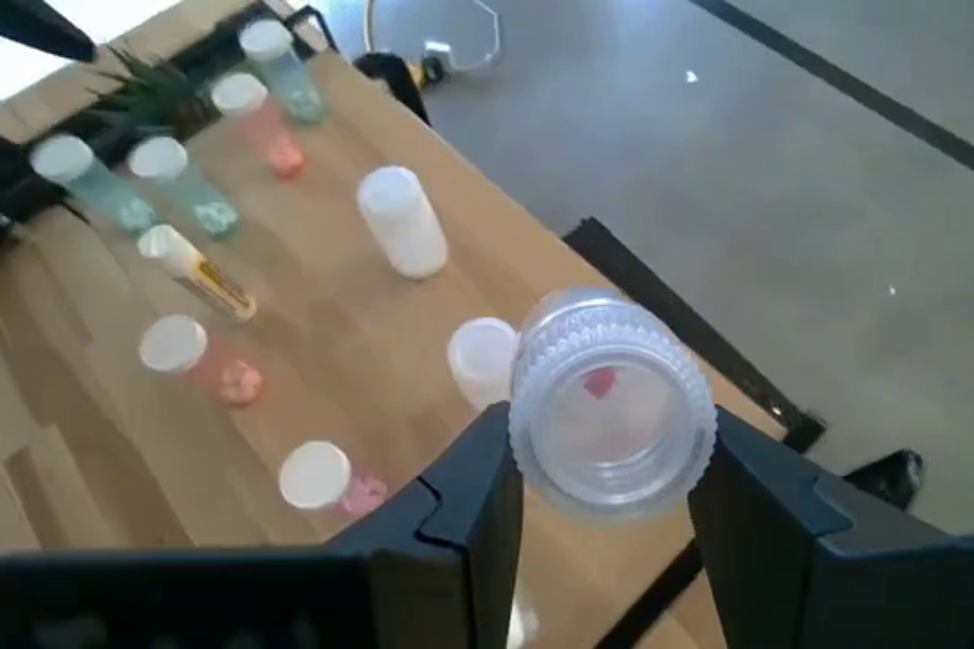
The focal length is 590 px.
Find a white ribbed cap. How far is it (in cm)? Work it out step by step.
Pixel: (610, 397)
Edges: (512, 399), (713, 407)
Apparent size = sqrt((713 - 512)**2 + (407 - 399)**2) = 201 px
Actual size ~ 3.0 cm
Distance from the camera = focal length * actual size / apparent size = 590 * 3.0 / 201 = 8.8 cm
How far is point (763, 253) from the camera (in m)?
1.444
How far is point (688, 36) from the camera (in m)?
1.758
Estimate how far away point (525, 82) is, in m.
1.720
